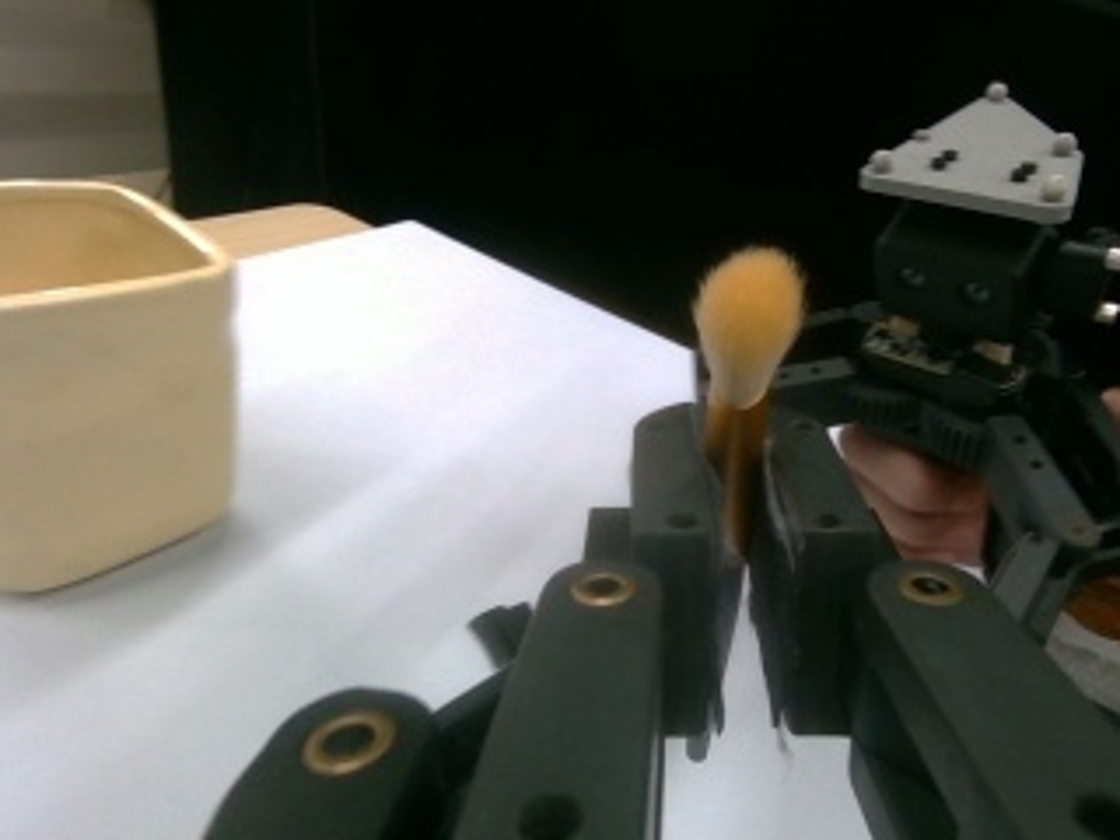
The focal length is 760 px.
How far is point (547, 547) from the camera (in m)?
0.339
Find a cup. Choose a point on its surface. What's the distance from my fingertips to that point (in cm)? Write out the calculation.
Where the fingertips would meet: pixel (716, 471), depth ≈ 11.4 cm
Cup: pixel (85, 484), depth ≈ 23.5 cm
Forward = object depth - fingertip depth = 23.5 - 11.4 = 12.1 cm
Right of the fingertips ≈ -18.6 cm
Down from the fingertips ≈ 1.2 cm
Straight-line distance = sqrt(forward^2 + right^2 + down^2) = sqrt(12.1^2 + (-18.6)^2 + 1.2^2) = 22.2 cm
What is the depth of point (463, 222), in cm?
113.5
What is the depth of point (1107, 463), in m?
0.194
